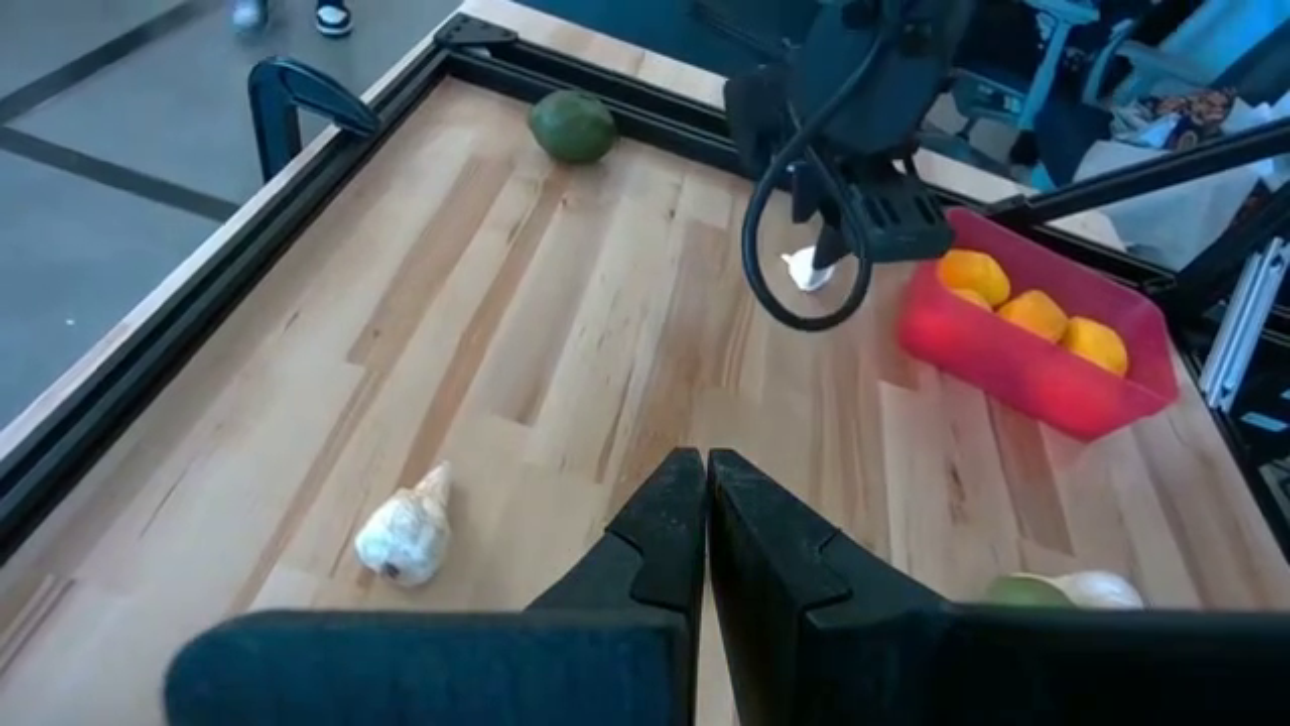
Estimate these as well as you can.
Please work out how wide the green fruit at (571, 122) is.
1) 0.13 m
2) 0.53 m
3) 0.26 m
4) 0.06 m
4) 0.06 m
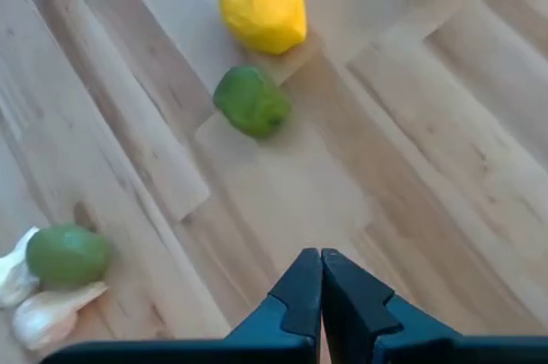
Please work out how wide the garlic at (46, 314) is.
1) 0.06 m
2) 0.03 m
2) 0.03 m
